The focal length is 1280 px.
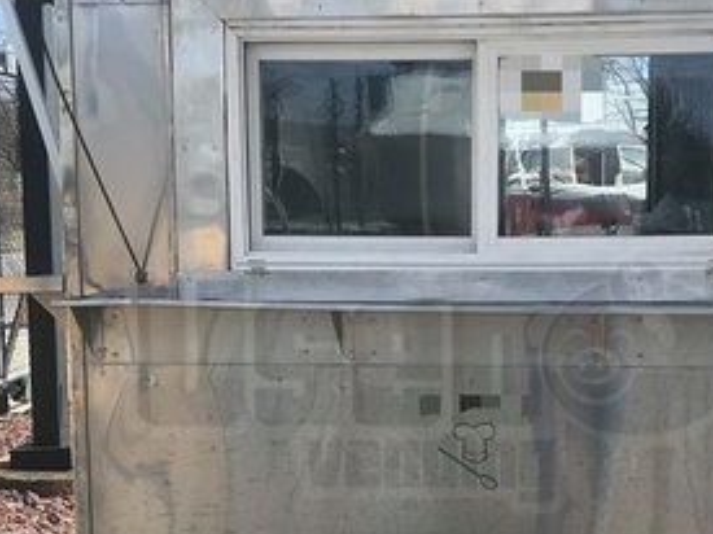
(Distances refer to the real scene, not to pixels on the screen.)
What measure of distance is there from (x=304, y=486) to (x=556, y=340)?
0.79 metres

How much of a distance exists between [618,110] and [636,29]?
8.8 inches

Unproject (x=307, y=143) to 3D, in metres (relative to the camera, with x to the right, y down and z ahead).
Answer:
(-0.14, -0.34, 3.66)

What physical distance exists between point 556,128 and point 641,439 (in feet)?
2.88

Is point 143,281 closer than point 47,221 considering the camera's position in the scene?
Yes

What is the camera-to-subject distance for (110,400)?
360cm

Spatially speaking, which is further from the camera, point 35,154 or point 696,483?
point 35,154

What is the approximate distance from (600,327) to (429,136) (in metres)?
0.72

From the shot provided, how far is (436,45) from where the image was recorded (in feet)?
11.6

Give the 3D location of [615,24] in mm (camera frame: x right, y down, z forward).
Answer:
(683, -636, 3401)

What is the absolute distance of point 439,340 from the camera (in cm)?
343

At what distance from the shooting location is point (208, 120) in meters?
3.57

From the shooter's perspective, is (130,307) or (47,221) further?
(47,221)

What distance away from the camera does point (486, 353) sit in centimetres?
341

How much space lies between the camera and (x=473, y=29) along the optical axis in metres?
3.46

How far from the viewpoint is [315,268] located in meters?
3.56

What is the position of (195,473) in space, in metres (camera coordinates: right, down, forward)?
(-0.44, 0.57, 3.56)

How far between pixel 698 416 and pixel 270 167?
1.37m

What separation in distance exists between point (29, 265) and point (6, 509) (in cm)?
123

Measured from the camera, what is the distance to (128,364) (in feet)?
11.7

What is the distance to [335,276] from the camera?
354cm
